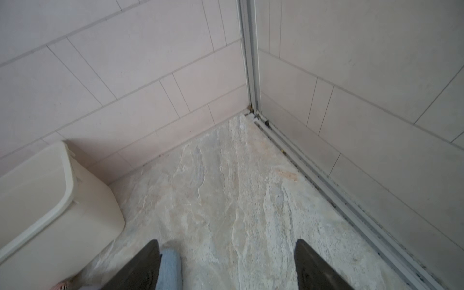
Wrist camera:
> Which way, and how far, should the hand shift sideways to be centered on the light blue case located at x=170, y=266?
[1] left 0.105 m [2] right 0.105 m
1
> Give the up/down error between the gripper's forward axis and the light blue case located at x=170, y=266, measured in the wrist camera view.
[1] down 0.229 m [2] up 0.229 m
1
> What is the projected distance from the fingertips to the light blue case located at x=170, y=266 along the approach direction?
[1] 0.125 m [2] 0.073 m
1
